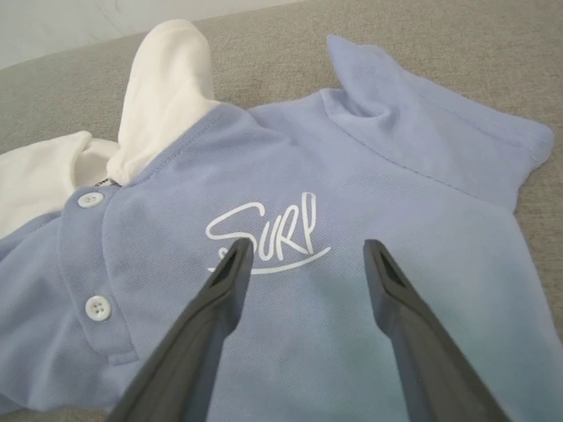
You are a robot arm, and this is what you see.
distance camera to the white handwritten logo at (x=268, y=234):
5.4 in.
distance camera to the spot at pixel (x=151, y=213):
6.1 in.
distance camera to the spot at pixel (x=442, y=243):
4.5 in.
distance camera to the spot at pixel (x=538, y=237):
5.2 in.
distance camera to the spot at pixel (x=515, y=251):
4.3 in.
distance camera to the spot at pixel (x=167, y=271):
5.7 in.
